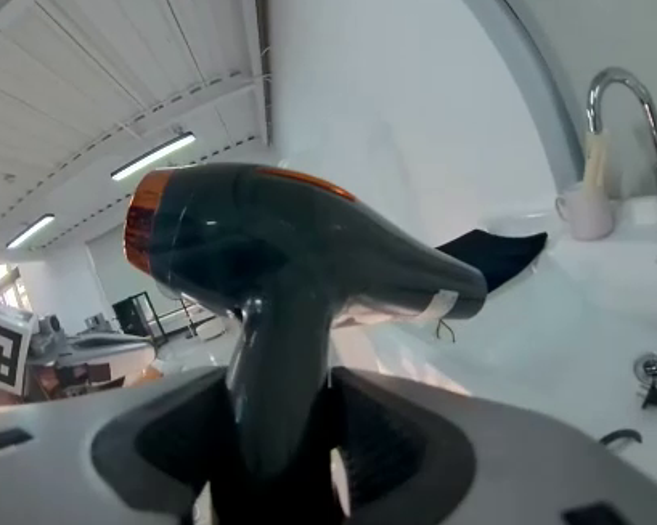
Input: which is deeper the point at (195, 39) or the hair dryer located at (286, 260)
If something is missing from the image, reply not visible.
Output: the point at (195, 39)
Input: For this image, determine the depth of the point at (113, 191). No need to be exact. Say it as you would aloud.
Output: two hundred seventy-two centimetres
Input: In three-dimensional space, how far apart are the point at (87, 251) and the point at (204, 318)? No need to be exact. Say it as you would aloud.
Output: two hundred sixty-seven centimetres
